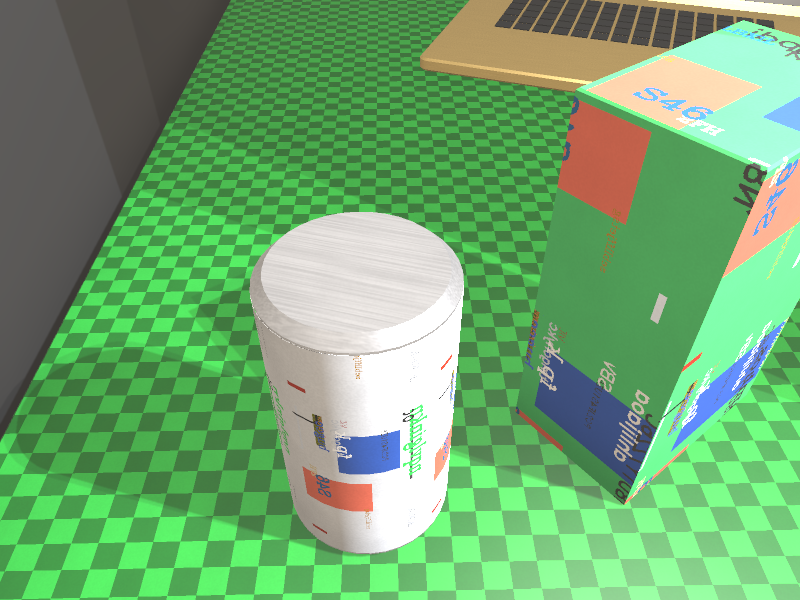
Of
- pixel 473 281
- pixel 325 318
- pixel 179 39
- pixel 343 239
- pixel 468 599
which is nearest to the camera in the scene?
pixel 325 318

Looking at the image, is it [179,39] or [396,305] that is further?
[179,39]

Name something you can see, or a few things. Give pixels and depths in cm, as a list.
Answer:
- can [362, 373]: 18.3 cm

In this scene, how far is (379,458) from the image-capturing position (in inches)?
8.35

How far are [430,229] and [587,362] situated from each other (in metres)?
0.189

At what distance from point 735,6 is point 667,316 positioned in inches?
24.94

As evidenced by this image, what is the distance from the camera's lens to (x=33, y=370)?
0.350 metres

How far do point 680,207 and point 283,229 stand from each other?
0.279m

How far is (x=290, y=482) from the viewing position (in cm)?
25.2

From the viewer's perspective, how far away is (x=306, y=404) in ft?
0.650

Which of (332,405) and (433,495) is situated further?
(433,495)

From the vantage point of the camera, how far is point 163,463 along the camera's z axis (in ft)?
0.951

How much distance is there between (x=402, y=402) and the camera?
0.645ft

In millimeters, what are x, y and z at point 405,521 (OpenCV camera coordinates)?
(2, 83, 245)

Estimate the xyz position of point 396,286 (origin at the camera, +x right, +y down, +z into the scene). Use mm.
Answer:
(-1, -4, 192)

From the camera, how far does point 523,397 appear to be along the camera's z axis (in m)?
0.299

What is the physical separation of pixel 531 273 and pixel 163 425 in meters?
0.219

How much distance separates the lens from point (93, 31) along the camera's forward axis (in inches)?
16.83
